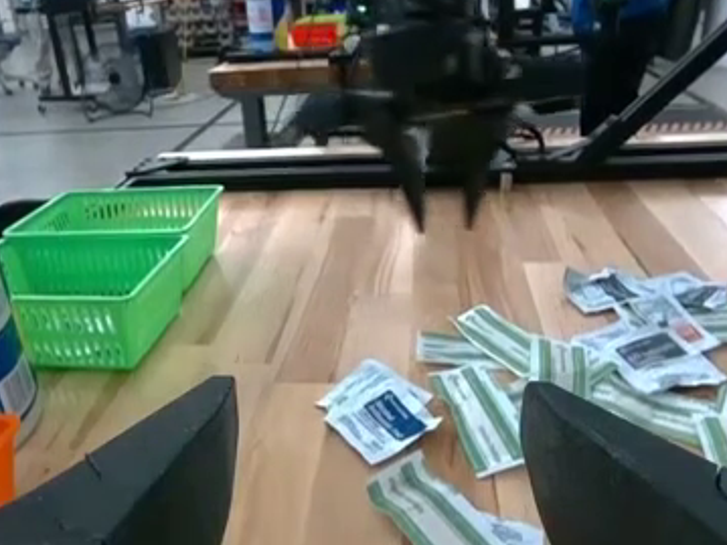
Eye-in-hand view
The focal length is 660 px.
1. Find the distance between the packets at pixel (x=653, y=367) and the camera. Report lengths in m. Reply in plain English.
It's about 0.399 meters away.
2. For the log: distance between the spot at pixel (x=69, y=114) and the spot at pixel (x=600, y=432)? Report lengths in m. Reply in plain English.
About 5.079 meters.
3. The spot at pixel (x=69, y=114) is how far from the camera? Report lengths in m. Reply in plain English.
The depth is 4.570 meters.
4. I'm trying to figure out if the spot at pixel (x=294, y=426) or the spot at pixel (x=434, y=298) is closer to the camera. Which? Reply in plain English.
Pretty sure it's the spot at pixel (x=294, y=426).
